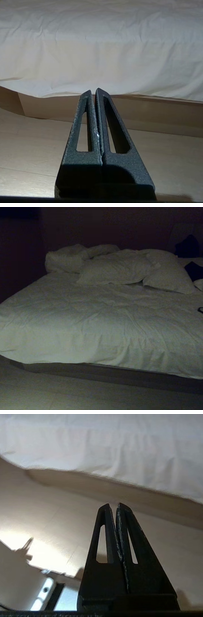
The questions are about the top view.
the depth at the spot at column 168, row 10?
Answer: 0.733 metres
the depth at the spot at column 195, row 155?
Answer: 0.934 metres
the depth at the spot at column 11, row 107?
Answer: 1.038 metres
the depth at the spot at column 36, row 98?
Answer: 0.907 metres
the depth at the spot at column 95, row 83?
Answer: 0.714 metres
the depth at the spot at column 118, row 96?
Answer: 0.849 metres
